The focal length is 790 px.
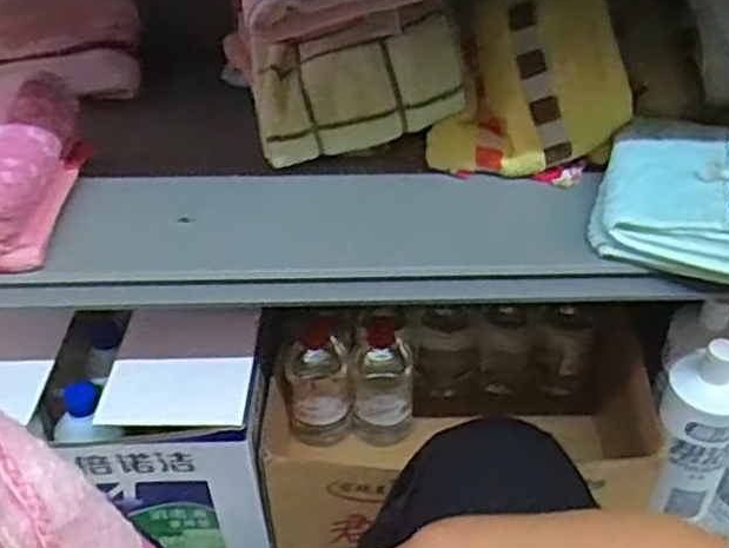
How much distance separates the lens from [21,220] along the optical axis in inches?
23.67

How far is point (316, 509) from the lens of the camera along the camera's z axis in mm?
760

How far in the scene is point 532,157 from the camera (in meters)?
0.675

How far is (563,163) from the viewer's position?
70.3 centimetres

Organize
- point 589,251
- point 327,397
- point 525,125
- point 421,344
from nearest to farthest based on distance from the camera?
point 589,251 < point 525,125 < point 327,397 < point 421,344

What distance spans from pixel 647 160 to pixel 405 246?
205 millimetres

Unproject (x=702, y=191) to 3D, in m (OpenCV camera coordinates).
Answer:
(0.261, -0.064, 0.598)

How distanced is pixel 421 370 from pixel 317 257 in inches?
15.69

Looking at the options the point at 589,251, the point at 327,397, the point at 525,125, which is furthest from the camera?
the point at 327,397

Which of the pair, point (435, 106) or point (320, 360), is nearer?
point (435, 106)

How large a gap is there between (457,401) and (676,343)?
33.9 cm

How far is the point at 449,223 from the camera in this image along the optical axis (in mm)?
650

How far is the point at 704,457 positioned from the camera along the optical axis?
2.323ft

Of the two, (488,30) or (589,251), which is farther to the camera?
(488,30)

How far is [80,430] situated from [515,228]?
16.57 inches

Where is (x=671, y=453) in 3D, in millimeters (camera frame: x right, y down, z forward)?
(287, 167, 717)

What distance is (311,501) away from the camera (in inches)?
29.55

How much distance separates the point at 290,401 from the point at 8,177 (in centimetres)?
40.1

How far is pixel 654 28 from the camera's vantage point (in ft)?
2.408

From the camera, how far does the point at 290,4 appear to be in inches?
25.95

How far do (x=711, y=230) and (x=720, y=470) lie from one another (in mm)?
285

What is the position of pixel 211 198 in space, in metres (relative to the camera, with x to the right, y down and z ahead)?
(-0.126, -0.062, 0.663)
